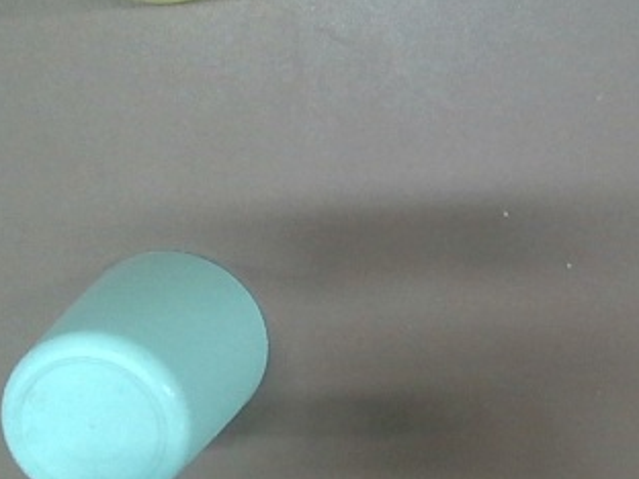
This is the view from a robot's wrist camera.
How far is the pale green cup seen at (132, 379) from where the picture was taken?
Options: 46.9 centimetres | 11.7 centimetres | 23.4 centimetres
Answer:
23.4 centimetres
I want to know how far the spot at pixel (138, 314) is from the pale green cup seen at (132, 379).
Answer:
2.7 centimetres.
Camera distance of the spot at pixel (527, 271)?
Options: 127.2 centimetres | 14.5 centimetres | 61.7 centimetres | 30.0 centimetres
Answer:
30.0 centimetres
Please estimate how far the spot at pixel (488, 477) lies from the spot at pixel (295, 170).
Options: 3.4 centimetres | 1.7 centimetres | 14.7 centimetres | 7.1 centimetres
Answer:
14.7 centimetres
the camera and the spot at pixel (488, 477) more than 10 centimetres apart?
Options: Yes | No
Answer:
Yes
What's the distance from my viewpoint to the spot at pixel (84, 451)?
Options: 16.8 centimetres | 23.9 centimetres | 11.8 centimetres | 34.1 centimetres
Answer:
23.9 centimetres
Give the depth of the spot at pixel (179, 95) relative to the camera.
Options: 47.9 centimetres | 30.4 centimetres | 75.6 centimetres | 19.2 centimetres
Answer:
30.4 centimetres
